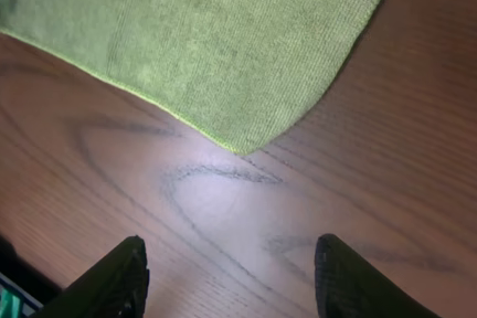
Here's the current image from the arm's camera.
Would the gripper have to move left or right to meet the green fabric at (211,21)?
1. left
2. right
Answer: 1
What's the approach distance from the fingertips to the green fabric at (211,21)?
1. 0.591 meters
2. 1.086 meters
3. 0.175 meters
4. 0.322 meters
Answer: 3
